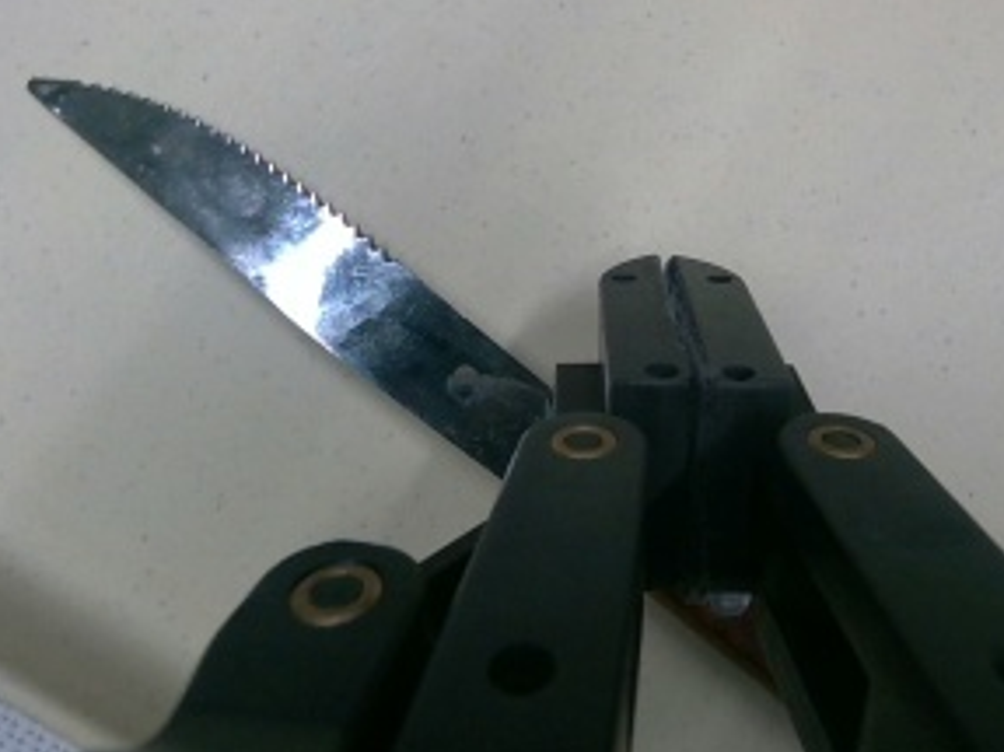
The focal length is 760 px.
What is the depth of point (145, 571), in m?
0.10
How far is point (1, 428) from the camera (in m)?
0.10
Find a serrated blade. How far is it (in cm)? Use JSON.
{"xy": [292, 257], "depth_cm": 10.5}
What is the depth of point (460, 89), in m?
0.11
